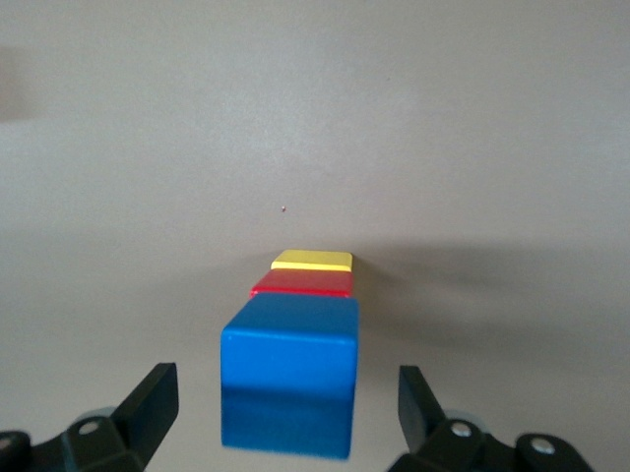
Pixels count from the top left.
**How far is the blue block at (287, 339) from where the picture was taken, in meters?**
Around 0.129 m.

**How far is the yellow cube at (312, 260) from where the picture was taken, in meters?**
Around 0.248 m.

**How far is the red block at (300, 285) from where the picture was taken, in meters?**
Around 0.178 m.

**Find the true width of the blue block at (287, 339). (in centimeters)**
Just about 4.6 cm.

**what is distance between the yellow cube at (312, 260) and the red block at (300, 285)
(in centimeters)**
Around 7.0 cm.

